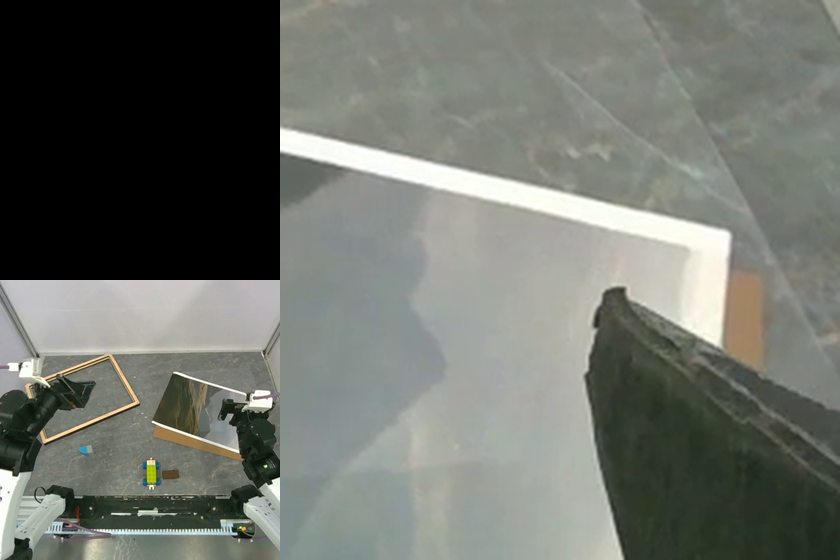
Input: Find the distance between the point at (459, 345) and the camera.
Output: 447 mm
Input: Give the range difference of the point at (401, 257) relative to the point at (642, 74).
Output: -85 mm
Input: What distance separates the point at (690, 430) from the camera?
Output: 121 mm
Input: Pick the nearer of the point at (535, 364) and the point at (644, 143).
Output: the point at (535, 364)
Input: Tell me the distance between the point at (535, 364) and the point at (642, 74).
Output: 165 mm
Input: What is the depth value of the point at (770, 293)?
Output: 491 mm
